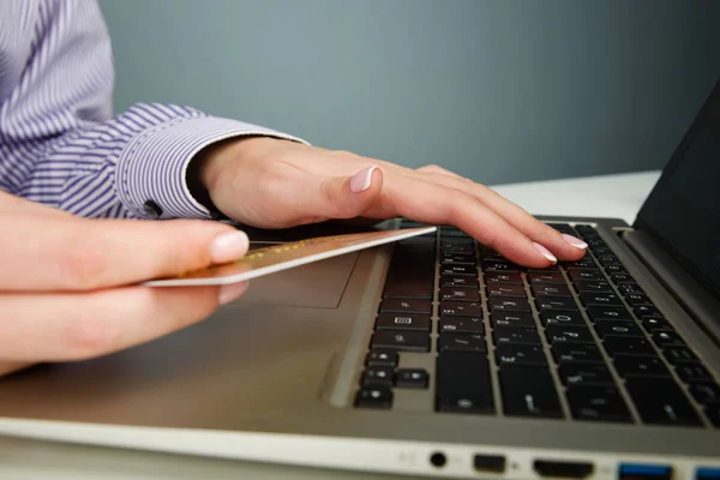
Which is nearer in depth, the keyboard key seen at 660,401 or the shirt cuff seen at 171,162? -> the keyboard key
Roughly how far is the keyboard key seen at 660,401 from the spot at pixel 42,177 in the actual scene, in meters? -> 0.303 meters
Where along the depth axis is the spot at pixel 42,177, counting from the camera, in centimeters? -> 42.5 centimeters
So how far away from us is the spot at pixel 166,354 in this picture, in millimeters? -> 259 millimeters
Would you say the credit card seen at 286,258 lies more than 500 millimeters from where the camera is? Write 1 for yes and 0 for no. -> 0
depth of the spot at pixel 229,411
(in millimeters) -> 234 millimeters
